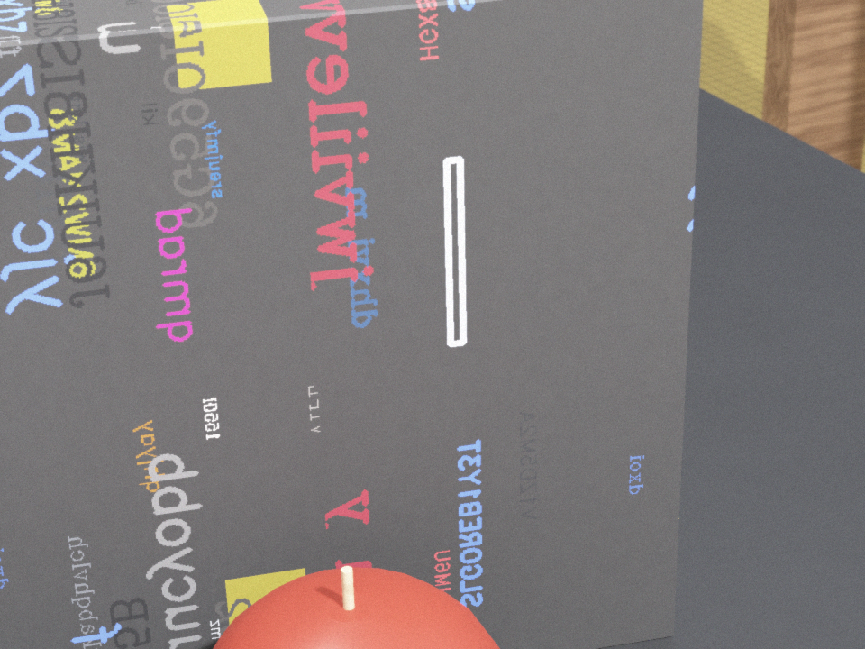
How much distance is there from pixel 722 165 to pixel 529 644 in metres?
0.36

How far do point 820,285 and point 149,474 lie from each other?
0.34 m

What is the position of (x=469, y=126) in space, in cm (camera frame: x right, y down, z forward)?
(0.9, -4.6, 42.3)

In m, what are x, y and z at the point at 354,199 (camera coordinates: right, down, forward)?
(-0.018, -0.029, 0.425)

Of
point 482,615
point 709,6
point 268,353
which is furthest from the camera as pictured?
point 709,6

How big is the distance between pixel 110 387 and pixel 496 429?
99 mm

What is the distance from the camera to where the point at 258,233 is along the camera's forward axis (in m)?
0.42

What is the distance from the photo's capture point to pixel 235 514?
456mm

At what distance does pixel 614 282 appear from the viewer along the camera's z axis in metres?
0.45

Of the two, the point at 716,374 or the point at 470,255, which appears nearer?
the point at 470,255

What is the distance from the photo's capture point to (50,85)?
15.59 inches

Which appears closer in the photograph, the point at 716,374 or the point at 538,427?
the point at 538,427

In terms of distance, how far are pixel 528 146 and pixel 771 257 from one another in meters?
0.32

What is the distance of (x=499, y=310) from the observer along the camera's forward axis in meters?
0.45

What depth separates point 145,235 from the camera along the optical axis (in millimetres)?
417

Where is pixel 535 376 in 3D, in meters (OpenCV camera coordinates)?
(0.026, 0.013, 0.458)

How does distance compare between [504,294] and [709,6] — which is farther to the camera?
[709,6]

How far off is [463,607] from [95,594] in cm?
9.8

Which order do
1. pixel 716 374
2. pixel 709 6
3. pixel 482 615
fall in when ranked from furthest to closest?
pixel 709 6
pixel 716 374
pixel 482 615

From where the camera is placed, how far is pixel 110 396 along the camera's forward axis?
1.422 ft

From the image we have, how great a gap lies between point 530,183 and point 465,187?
0.02 metres

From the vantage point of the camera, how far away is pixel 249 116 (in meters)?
0.41

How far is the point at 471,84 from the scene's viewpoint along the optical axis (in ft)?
1.37
